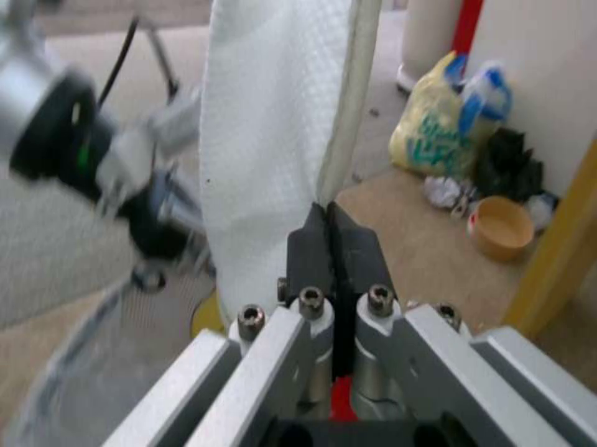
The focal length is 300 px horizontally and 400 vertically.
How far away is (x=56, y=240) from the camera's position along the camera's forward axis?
883 mm

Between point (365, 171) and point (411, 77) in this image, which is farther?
point (411, 77)

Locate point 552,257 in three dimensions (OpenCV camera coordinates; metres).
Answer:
(0.369, 0.038, 0.439)

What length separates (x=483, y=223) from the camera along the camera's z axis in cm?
87.5

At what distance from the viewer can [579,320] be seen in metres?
0.71

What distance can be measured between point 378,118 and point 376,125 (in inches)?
2.78

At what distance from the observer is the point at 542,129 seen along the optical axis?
93.3cm

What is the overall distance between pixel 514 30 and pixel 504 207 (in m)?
0.44

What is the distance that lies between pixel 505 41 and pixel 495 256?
55.0cm

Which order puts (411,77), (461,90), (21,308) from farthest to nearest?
(411,77)
(461,90)
(21,308)

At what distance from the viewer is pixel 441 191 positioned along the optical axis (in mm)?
964

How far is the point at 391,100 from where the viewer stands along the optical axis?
1596 mm

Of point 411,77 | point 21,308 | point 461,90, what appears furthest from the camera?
point 411,77

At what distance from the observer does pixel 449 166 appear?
3.343ft

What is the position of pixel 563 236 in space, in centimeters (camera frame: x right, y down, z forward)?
(37.0, 1.4, 42.4)

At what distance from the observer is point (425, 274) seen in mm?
781

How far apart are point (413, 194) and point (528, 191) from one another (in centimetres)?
32.3

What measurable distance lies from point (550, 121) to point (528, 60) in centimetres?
15.6

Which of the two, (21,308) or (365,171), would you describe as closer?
(21,308)

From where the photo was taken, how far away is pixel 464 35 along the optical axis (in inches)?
46.66

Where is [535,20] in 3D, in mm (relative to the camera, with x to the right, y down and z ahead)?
(700, -456, 895)

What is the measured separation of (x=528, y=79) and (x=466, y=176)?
0.907 ft

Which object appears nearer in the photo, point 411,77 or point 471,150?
point 471,150
